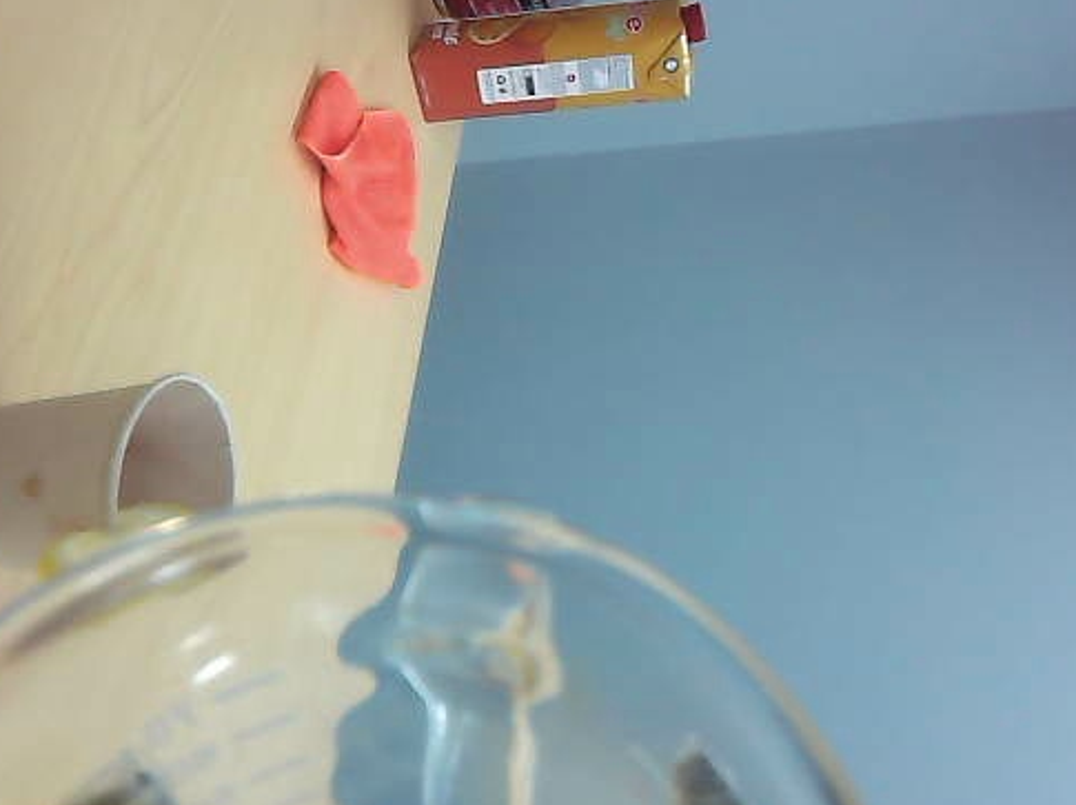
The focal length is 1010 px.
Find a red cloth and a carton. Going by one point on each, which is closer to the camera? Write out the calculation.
Red cloth: at (362, 176), depth ~ 69.0 cm
Carton: at (555, 58), depth ~ 83.5 cm
Comparison: 69.0 < 83.5
Closer: red cloth
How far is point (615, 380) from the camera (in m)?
2.061
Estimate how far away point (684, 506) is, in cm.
184.2
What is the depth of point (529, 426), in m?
2.047
